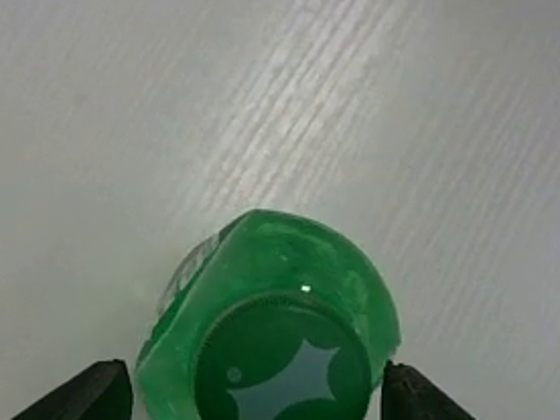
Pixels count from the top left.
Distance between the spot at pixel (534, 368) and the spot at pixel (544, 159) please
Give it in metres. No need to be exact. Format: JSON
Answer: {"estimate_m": 0.08}
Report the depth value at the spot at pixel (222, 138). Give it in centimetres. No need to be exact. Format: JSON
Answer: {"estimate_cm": 29}
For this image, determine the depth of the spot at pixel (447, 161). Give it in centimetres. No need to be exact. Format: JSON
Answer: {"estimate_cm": 29}
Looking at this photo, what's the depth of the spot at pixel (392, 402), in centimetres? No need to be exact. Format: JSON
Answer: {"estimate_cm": 13}
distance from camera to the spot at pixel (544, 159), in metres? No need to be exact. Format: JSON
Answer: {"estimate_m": 0.29}
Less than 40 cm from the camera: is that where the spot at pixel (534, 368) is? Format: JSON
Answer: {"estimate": true}
